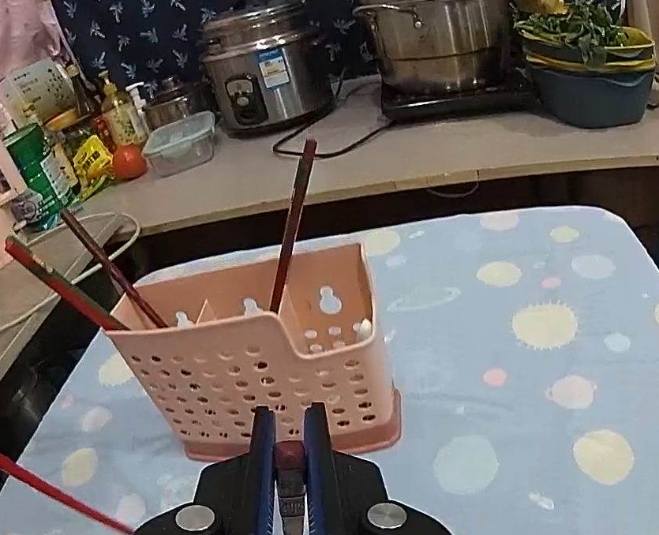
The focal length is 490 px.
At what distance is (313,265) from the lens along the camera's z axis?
33.8 cm

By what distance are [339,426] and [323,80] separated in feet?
2.656

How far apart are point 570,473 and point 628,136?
0.585m

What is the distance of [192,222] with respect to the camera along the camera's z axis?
0.737m

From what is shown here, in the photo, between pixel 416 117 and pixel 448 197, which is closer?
pixel 448 197

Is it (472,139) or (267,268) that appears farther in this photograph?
(472,139)

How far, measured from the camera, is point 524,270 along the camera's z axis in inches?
19.17

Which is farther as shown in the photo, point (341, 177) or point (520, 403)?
point (341, 177)

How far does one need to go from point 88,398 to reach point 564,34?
81.2 cm

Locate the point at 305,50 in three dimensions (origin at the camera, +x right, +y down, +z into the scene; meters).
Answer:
(-0.043, -0.436, 0.912)

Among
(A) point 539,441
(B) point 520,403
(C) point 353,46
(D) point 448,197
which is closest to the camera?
(A) point 539,441

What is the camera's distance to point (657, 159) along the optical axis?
58.3 centimetres

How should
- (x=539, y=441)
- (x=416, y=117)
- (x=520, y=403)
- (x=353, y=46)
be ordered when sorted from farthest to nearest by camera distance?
1. (x=353, y=46)
2. (x=416, y=117)
3. (x=520, y=403)
4. (x=539, y=441)

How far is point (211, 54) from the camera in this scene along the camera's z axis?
2.977 feet

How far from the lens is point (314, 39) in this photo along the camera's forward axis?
922 mm

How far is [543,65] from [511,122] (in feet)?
0.398

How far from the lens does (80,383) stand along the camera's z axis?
515 millimetres

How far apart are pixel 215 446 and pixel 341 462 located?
30.9 cm

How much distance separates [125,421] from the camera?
0.444 meters

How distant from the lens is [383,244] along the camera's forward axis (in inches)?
23.30

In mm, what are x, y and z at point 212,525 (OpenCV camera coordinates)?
(-19, 43, 71)

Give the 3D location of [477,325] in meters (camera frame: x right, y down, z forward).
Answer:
(0.138, 0.052, 0.436)

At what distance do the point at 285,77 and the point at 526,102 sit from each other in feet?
1.491
